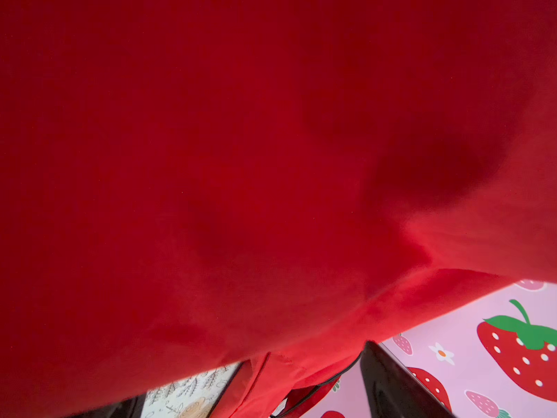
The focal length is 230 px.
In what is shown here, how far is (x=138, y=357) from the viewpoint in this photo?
76 millimetres

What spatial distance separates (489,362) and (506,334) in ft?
0.349

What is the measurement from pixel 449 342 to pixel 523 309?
0.719 feet

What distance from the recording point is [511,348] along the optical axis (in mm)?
540

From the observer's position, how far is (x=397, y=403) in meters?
0.071

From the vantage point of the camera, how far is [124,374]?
0.234 feet

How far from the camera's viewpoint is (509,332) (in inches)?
20.83

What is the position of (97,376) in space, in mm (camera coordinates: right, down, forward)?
(-56, 48, 67)

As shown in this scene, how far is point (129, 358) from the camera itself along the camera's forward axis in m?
0.073

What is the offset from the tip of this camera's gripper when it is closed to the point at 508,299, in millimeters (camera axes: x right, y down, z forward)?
(466, 117, 411)

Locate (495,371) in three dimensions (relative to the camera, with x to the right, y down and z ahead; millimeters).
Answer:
(508, 360, 588)

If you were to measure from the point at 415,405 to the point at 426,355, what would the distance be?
86.2cm

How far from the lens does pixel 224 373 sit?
0.583 ft

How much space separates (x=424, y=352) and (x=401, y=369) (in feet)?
2.775

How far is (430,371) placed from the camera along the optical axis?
748mm

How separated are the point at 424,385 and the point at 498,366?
29.2cm

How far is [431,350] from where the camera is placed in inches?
28.01

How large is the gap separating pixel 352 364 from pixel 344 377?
571 millimetres

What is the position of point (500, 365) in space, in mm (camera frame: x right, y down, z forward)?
(507, 338, 574)
